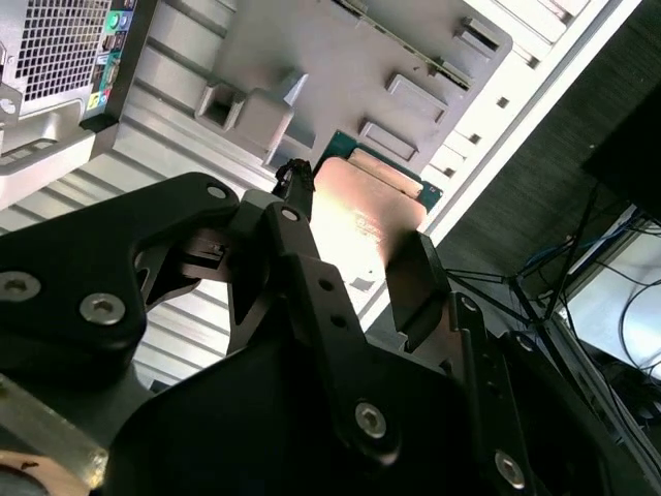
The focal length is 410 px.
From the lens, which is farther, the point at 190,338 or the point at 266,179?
the point at 190,338

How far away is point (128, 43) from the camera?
0.346 m

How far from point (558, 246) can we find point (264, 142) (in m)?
1.379

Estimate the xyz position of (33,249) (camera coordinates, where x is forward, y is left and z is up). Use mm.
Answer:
(68, 50, -1)

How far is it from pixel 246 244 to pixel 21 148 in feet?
0.871

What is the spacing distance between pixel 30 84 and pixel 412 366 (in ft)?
0.982

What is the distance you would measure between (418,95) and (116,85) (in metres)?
0.270

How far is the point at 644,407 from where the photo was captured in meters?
1.666

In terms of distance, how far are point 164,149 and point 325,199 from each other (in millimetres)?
319

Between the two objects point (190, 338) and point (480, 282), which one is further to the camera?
point (480, 282)

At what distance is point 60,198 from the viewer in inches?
17.46

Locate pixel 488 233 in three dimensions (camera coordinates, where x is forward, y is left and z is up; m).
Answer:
(1.360, -0.529, 0.039)

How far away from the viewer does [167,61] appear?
369 millimetres

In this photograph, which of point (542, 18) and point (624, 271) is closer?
point (542, 18)

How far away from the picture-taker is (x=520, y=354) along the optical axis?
0.109 m

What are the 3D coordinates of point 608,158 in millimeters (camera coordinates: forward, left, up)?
(1164, -804, 248)

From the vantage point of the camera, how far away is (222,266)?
11.1 centimetres

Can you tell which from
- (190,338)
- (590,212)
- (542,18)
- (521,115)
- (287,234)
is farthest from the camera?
(590,212)

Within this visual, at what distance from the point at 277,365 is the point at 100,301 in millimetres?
31

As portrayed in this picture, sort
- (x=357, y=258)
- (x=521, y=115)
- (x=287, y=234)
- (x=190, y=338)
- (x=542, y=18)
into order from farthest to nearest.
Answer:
(x=190, y=338) → (x=521, y=115) → (x=542, y=18) → (x=357, y=258) → (x=287, y=234)

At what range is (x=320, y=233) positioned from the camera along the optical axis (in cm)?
15.6

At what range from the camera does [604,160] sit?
1174mm

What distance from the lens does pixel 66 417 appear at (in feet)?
0.191
